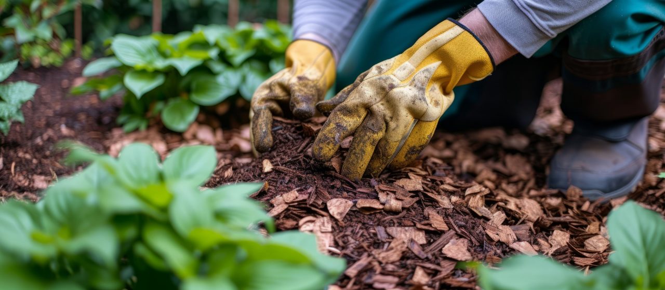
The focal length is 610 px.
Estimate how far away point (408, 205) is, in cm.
66.8
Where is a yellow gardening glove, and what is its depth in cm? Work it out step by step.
Pixel: (400, 101)
Endpoints: (319, 160), (475, 38)
Size in pixels = sqrt((475 - 319)**2 + (160 - 38)**2) = 198 px
True size ~ 22.6 cm
Depth = focal length * true size / size in pixels = 610 * 22.6 / 198 = 69.6 cm
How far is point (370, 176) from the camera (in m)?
0.72
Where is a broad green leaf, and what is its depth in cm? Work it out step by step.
Pixel: (310, 252)
Endpoints: (275, 233), (342, 271)
Size in pixels = sqrt((342 - 275)**2 + (271 - 233)**2) = 77 px
True size ~ 6.3 cm
Depth = focal length * true size / size in pixels = 610 * 6.3 / 77 = 49.9 cm
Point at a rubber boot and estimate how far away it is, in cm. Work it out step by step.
Pixel: (602, 160)
Endpoints: (547, 180), (646, 142)
Size in pixels = sqrt((646 - 547)**2 + (180 - 142)**2) = 106 px
True size ~ 14.7 cm
Depth = focal length * true size / size in pixels = 610 * 14.7 / 106 = 84.6 cm
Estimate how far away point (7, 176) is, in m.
0.81
